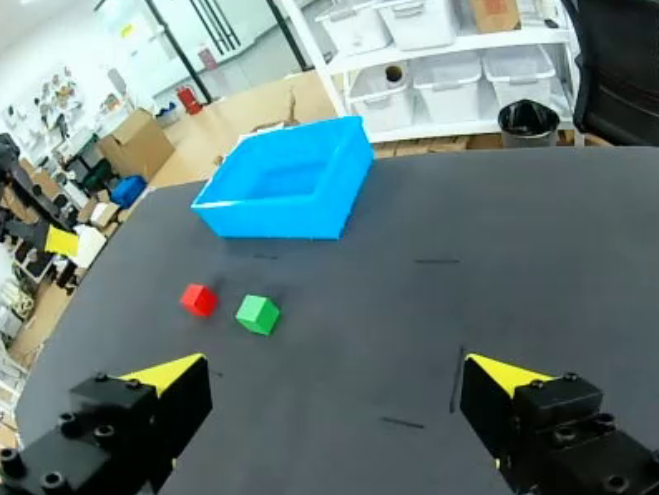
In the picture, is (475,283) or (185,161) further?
(185,161)

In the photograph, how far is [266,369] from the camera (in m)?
0.337

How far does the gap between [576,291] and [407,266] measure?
16.9cm

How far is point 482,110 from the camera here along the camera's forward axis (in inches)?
53.80

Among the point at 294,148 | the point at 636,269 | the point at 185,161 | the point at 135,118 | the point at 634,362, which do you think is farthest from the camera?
the point at 135,118

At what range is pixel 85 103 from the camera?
3.633m

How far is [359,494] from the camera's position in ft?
0.725

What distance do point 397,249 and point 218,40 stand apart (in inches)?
155.91

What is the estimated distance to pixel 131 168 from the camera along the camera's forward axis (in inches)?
111.07

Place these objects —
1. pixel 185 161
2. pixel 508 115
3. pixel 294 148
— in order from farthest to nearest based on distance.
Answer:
1. pixel 185 161
2. pixel 508 115
3. pixel 294 148

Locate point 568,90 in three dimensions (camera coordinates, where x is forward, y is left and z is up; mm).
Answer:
(1189, -1061, 704)

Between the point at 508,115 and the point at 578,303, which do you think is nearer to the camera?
the point at 578,303

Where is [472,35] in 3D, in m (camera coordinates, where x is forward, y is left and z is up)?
(1.085, -0.535, 0.812)

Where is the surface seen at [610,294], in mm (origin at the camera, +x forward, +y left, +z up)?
(225, -236, -42)

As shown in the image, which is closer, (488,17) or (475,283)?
(475,283)

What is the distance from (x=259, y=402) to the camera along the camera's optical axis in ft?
1.028

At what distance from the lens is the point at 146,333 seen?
1.494ft

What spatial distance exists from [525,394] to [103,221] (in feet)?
11.897

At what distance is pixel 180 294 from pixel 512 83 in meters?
1.393

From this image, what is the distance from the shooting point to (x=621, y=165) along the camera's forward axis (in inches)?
11.57

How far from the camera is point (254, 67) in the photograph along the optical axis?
3480 millimetres

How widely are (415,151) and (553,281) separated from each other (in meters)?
1.452

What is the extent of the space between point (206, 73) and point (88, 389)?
4.344 metres
